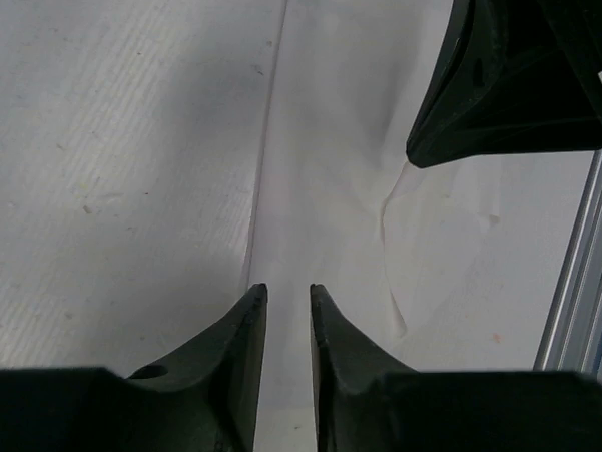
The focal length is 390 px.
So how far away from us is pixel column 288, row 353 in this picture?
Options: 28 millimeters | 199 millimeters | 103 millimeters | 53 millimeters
199 millimeters
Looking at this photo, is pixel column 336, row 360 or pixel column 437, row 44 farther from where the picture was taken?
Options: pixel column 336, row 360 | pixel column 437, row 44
pixel column 437, row 44
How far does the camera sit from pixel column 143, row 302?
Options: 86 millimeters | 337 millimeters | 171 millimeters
171 millimeters
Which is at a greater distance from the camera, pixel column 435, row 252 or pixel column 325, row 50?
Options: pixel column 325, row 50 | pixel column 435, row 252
pixel column 435, row 252
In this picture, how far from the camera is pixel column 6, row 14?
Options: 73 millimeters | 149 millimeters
149 millimeters
